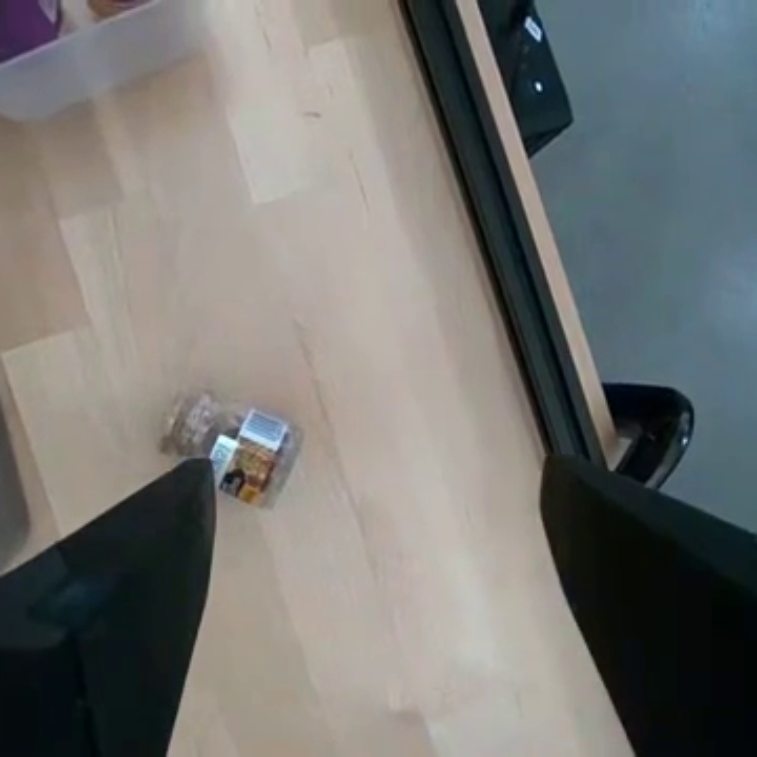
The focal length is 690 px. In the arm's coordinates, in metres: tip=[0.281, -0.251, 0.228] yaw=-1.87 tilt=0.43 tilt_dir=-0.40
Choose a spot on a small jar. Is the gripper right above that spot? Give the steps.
Small jar: pixel (234, 446)
Spot straight below the gripper: (301, 449)
Offset right in the picture ≈ -0.031 m
Offset up in the picture ≈ 0.002 m
Picture right, in the arm's axes = (cos(yaw), sin(yaw)) = (cos(-1.87), sin(-1.87)) = (-0.295, -0.956)
Picture up, in the arm's axes = (-sin(yaw), cos(yaw)) = (0.956, -0.295)
Move = offset right × picture right + offset up × picture up = -0.031 × (-0.295, -0.956) + 0.002 × (0.956, -0.295) = (0.011, 0.029) m
Goal = tip + move = (0.281, -0.251) + (0.011, 0.029) = (0.292, -0.222) m
Distance to move = √(0.011² + 0.029²) = 0.031 m
Lined up (within 0.02 m)? 0.031 ≥ 0.02, so no
